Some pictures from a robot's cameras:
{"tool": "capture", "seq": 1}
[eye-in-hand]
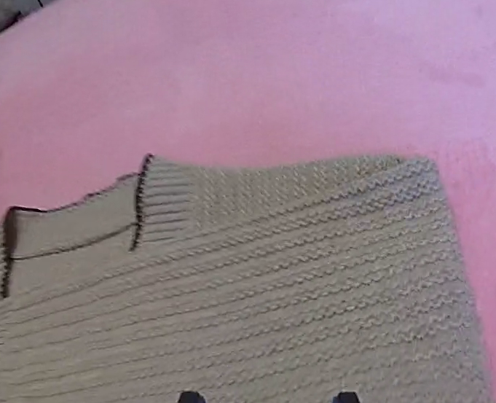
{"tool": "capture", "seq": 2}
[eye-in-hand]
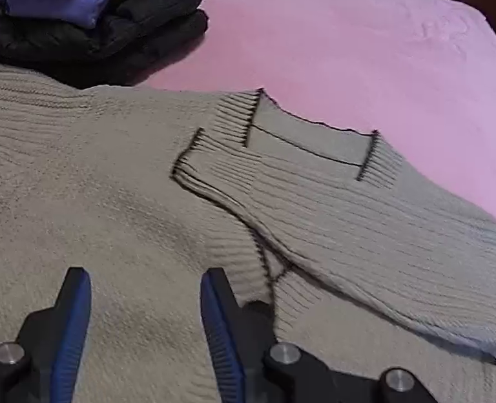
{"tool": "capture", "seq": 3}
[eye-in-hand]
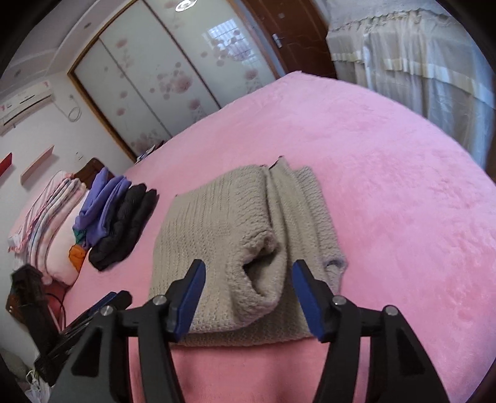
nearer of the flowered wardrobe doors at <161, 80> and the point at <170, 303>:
The point at <170, 303>.
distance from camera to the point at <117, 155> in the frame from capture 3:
191.5 cm.
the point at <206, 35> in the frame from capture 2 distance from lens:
60.4 cm.
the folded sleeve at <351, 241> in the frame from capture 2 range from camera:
36.5 cm.
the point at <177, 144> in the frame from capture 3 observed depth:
112.2 cm.
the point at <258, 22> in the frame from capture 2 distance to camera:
68.1 cm.
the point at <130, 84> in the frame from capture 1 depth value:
53.7 cm.
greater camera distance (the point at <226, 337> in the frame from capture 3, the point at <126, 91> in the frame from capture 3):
The point at <126, 91> in the frame from capture 3.
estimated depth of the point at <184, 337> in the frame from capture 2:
27.3 cm.
